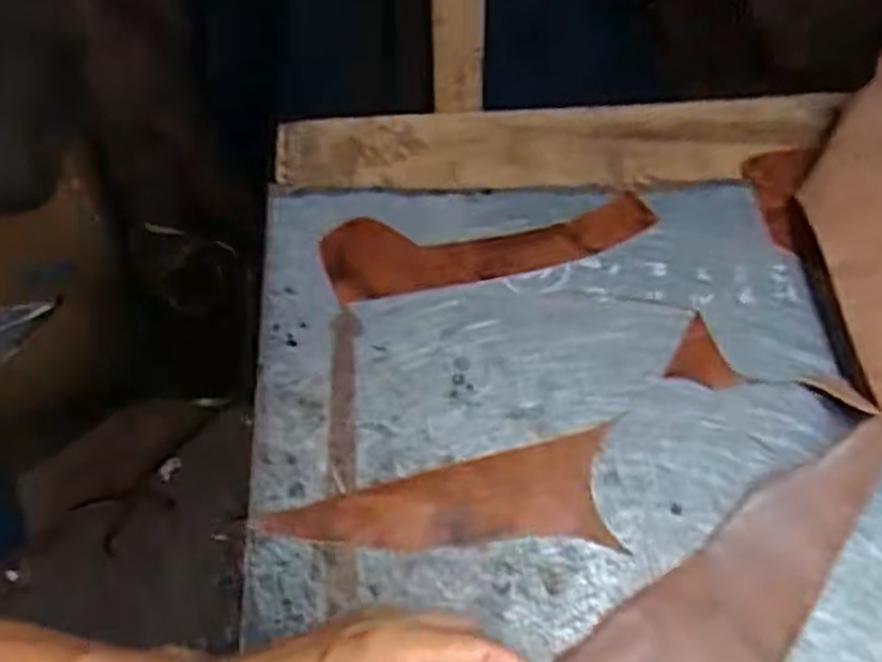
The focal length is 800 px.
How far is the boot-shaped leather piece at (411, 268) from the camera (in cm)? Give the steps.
Edges: (322, 266), (650, 210)
True span ≈ 23.2 cm
Apparent span = √((650 − 322)² + (266 − 210)²) = 333 px
Depth = focal length × true span ÷ apparent span = 800 × 23.2 ÷ 333 = 55.7 cm
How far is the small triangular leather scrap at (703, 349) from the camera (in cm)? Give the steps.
Edges: (697, 312), (745, 381)
True span ≈ 5.4 cm
Apparent span = √((745 − 697)² + (381 − 312)²) = 84 px
Depth = focal length × true span ÷ apparent span = 800 × 5.4 ÷ 84 = 51.4 cm
